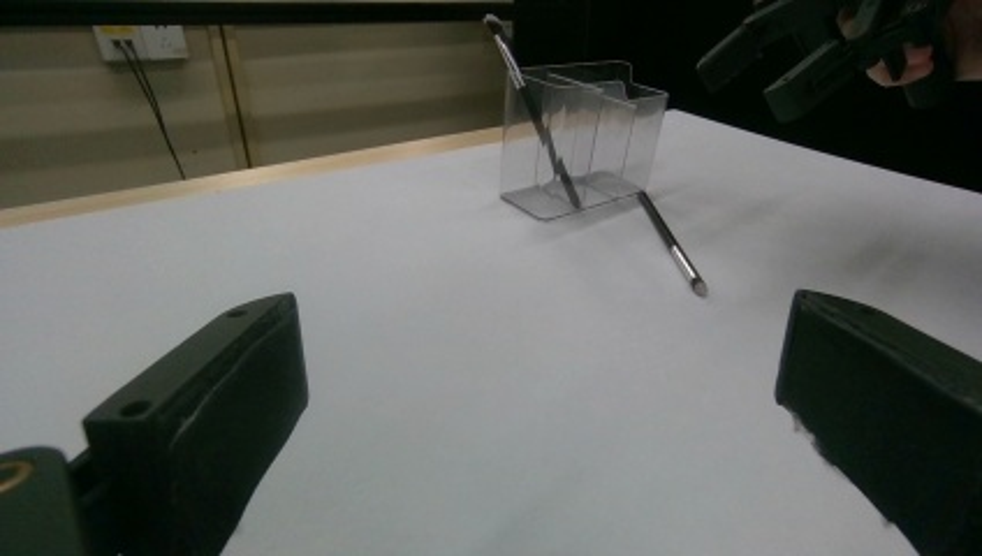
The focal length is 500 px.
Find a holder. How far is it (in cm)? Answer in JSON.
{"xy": [601, 112], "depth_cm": 36.1}
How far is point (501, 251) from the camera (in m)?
0.342
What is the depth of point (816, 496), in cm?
19.6
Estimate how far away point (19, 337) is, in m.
0.242
